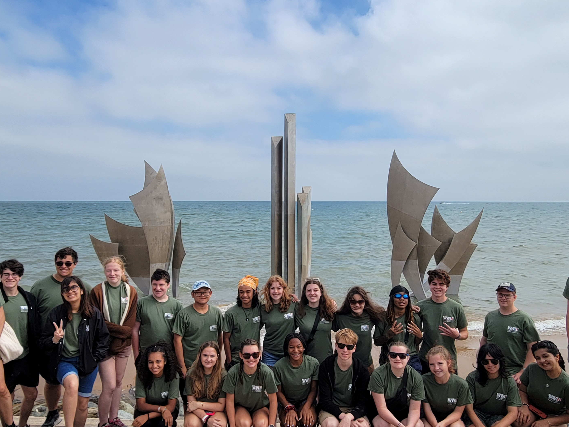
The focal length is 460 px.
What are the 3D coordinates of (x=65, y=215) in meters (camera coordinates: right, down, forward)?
(-20.72, 0.25, 42.48)

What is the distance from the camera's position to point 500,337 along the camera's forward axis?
3444 mm

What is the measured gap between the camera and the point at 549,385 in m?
3.23

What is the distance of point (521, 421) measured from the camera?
314 centimetres

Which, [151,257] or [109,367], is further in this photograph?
[151,257]

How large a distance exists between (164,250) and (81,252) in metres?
11.2

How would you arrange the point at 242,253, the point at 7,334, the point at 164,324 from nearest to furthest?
the point at 7,334 → the point at 164,324 → the point at 242,253

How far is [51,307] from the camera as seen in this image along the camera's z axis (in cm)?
335

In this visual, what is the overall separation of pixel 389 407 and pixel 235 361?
4.01 feet

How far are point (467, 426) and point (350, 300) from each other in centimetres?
115

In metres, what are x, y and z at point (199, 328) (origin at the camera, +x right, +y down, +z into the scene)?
(-0.67, 0.90, 3.52)

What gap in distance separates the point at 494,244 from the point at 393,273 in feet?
55.6

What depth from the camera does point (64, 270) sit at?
3350 millimetres

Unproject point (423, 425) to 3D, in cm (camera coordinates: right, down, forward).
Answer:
(91, 139, 298)

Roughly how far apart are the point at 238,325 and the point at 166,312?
0.58 metres

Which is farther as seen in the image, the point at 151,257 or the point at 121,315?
the point at 151,257

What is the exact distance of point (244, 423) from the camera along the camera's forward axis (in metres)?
3.02

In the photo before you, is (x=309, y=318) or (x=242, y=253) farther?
(x=242, y=253)

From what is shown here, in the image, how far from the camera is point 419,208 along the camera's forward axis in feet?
24.0

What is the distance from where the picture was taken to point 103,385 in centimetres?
326

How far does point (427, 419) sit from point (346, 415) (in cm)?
54

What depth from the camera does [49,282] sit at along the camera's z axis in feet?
11.3

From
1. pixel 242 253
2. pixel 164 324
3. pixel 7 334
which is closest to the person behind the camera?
pixel 7 334
